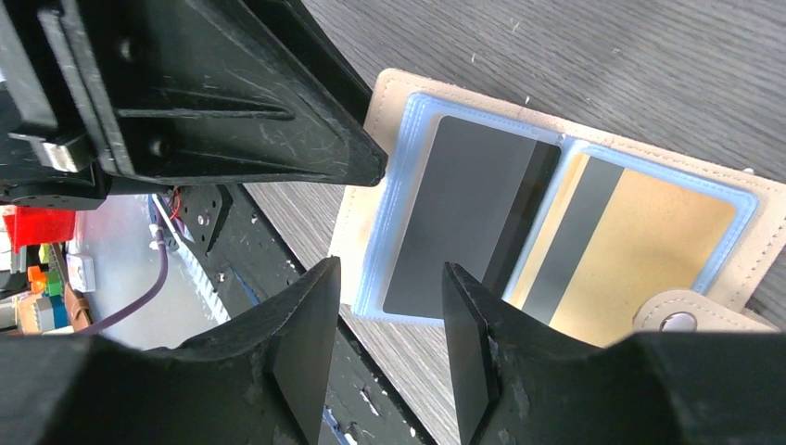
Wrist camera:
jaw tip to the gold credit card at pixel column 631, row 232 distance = 0.089 metres.
